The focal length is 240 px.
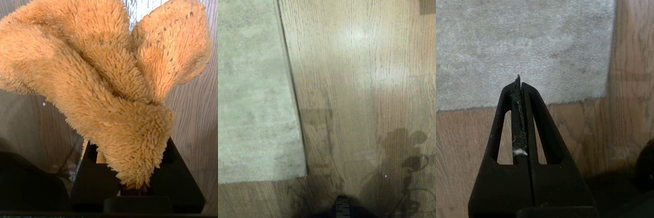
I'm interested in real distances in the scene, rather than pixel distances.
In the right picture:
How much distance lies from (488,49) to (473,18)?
59 millimetres

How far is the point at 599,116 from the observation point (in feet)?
1.761

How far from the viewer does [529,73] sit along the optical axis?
0.457 meters

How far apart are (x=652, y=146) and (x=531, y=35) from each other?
35.0cm

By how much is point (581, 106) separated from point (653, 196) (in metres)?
0.204

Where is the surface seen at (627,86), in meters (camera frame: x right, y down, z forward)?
(0.159, -0.045, 0.514)

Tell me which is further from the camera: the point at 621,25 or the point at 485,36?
the point at 621,25

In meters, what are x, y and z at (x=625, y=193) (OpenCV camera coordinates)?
(0.158, 0.171, 0.530)

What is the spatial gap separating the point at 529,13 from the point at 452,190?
1.472ft

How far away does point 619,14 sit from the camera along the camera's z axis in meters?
0.450

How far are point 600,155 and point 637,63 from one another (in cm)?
21.8

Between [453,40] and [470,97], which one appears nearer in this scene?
[453,40]

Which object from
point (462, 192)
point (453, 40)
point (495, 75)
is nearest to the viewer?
point (453, 40)

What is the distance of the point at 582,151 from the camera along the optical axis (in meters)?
0.570

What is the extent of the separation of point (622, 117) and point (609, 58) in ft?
0.457

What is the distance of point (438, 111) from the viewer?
471 mm

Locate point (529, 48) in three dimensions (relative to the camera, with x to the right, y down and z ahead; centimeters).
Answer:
(-3.1, -10.9, 43.8)

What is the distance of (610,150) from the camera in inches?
22.79

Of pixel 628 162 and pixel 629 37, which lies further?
pixel 628 162

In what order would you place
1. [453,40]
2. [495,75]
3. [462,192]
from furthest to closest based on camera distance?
[462,192] → [495,75] → [453,40]

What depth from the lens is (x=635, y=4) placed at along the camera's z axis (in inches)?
17.53

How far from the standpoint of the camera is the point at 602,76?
48.1 centimetres

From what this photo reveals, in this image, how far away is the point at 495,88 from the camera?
461mm
